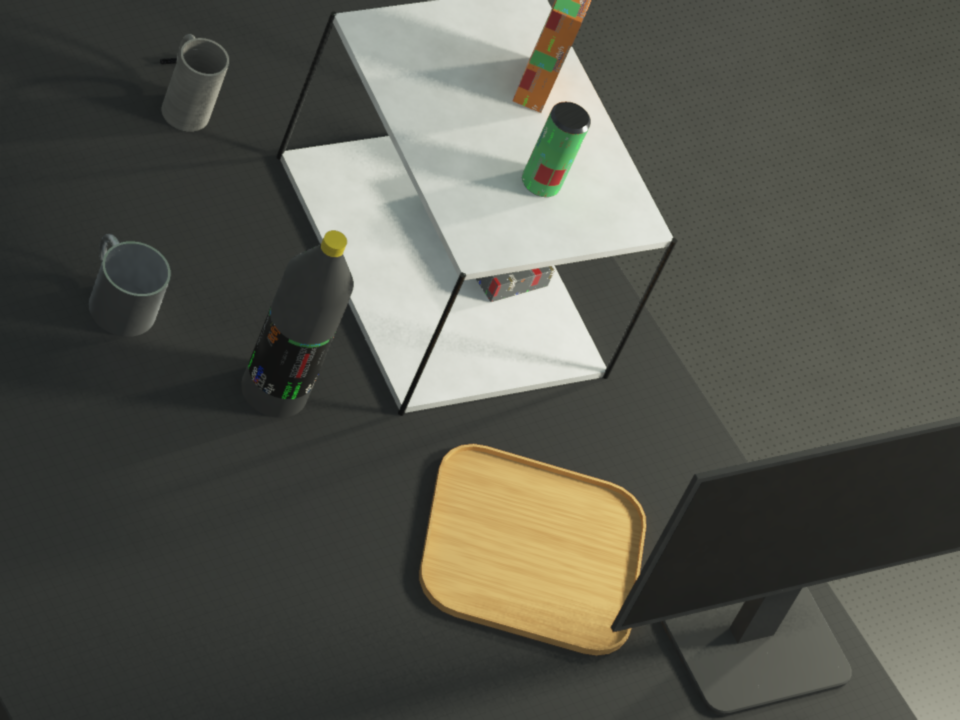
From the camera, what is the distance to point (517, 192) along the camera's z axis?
205.59 inches

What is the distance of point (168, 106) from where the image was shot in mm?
5506

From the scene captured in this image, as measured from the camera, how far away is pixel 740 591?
5.093 meters

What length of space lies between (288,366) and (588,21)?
1946 mm

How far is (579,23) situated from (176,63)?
0.601 meters

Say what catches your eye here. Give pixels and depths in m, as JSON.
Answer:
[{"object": "box", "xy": [550, 53], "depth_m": 5.237}, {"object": "mug", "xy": [194, 83], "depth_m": 5.449}]

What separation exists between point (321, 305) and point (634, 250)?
42.2cm

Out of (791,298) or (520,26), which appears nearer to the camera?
(520,26)

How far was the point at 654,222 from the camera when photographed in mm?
5258

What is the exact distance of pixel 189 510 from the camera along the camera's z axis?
513.8cm

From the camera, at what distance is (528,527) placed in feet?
17.292

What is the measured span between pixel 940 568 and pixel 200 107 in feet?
5.305

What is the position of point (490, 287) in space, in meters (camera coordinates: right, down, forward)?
(0.014, -0.096, 5.463)

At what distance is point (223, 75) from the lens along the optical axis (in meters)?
5.459

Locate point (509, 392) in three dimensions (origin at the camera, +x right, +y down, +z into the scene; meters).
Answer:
(0.039, 0.043, 5.399)

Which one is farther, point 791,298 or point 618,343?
point 791,298

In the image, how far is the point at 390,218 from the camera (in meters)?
5.514

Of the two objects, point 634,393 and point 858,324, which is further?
point 858,324
